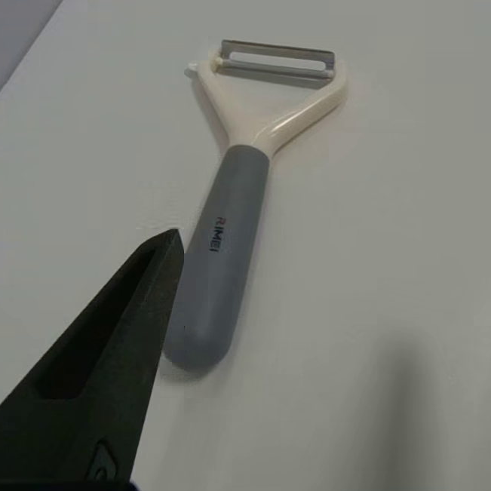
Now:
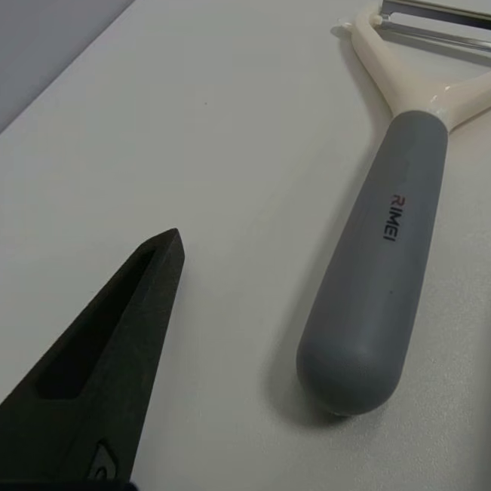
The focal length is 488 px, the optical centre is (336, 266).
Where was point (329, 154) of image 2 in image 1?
[187, 181]
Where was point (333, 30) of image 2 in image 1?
[186, 71]
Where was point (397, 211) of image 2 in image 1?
[219, 229]
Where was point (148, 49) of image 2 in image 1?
[35, 108]
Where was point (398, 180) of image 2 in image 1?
[223, 205]
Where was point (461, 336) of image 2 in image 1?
[286, 307]
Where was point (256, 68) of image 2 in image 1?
[125, 114]
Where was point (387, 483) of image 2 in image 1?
[237, 411]
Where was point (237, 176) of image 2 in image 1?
[117, 209]
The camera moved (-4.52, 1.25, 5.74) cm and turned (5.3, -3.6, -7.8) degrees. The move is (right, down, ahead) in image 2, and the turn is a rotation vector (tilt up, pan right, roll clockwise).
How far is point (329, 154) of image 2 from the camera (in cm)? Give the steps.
In image 1: (187, 181)
Lens distortion: small
With the camera's turn undone = (187, 181) rotated by (-5.3, 3.6, 7.8) degrees = (231, 211)
Parallax in x = 231 − 329 = -98 px
Pixels from centre = 231 − 336 = -105 px
Depth = (focal length × move right − pixels from centre × move ahead) / parallax = (488 × (-4.52) − (-105) × 5.74) / (-98) = (-2205.76 − (-602.7)) / (-98) = -1603.06 / (-98) = 16.4 cm
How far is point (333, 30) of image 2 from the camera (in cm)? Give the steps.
In image 1: (186, 71)
Lens distortion: small
With the camera's turn undone = (186, 71) rotated by (-5.3, 3.6, 7.8) degrees = (247, 109)
Parallax in x = 247 − 333 = -86 px
Pixels from centre = 247 − 336 = -89 px
Depth = (focal length × move right − pixels from centre × move ahead) / parallax = (488 × (-4.52) − (-89) × 5.74) / (-86) = (-2205.76 − (-510.86)) / (-86) = -1694.9 / (-86) = 19.7 cm
